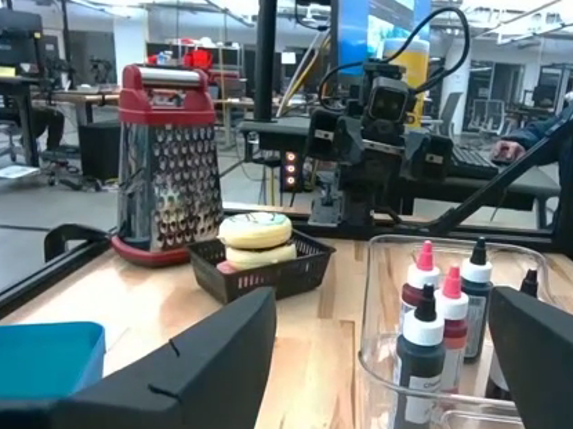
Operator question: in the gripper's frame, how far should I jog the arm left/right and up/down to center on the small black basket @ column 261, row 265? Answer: 10.5 centimeters to the left / 15.9 centimeters down
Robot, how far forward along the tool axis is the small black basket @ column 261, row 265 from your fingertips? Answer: 35.9 centimeters
